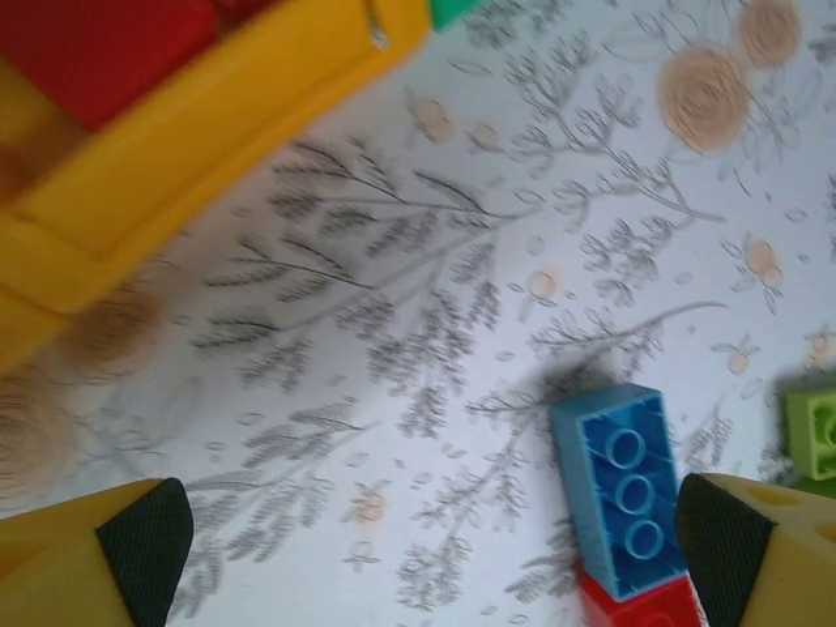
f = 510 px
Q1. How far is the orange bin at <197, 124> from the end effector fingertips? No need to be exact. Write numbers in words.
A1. Ten centimetres.

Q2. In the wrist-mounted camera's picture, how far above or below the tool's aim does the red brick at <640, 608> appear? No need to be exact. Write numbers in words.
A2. Nine centimetres down.

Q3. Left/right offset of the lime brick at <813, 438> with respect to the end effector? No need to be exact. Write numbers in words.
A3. Fifteen centimetres to the right.

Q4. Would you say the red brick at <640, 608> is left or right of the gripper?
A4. Right.

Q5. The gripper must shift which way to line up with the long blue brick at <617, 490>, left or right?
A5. Right.

